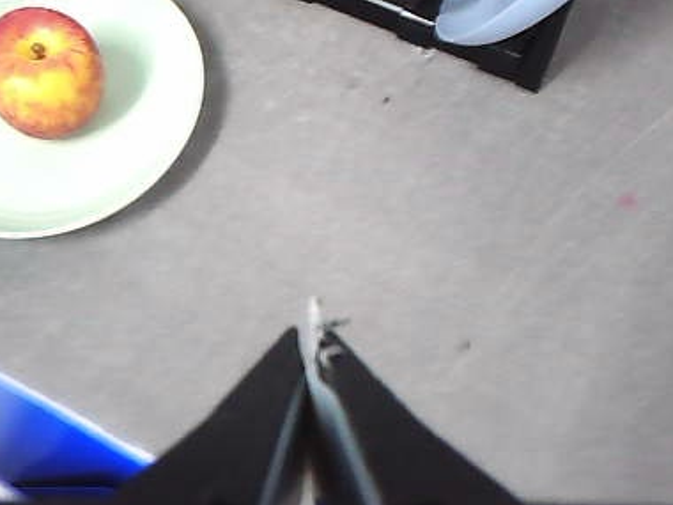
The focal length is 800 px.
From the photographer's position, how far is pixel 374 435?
95 millimetres

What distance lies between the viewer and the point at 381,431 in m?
0.096

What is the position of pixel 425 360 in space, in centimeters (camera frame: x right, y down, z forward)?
(4.9, 6.0, 44.9)

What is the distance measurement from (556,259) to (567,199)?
0.130 ft

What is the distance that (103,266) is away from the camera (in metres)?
0.471

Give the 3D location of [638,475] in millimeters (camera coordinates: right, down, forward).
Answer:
(155, 114, 427)

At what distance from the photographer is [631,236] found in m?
0.472

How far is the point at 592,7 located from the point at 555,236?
0.169 metres

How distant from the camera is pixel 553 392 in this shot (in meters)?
0.442

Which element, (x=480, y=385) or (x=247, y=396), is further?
(x=480, y=385)

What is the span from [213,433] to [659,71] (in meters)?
0.491

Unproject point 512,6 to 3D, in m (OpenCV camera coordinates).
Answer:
(0.088, -0.123, 0.393)

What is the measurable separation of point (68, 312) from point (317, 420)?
38.1cm

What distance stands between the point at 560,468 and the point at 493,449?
3.5 cm

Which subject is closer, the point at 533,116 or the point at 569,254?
the point at 569,254

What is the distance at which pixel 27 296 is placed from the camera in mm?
465

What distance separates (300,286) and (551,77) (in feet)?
0.697

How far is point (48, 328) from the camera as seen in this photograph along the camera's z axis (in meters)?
0.458

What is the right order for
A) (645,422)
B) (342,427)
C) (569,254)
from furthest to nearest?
(569,254)
(645,422)
(342,427)

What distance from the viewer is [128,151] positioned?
492mm

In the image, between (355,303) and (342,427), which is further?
(355,303)

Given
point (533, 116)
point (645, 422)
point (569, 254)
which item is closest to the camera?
point (645, 422)

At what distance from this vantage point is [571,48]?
51.9 centimetres
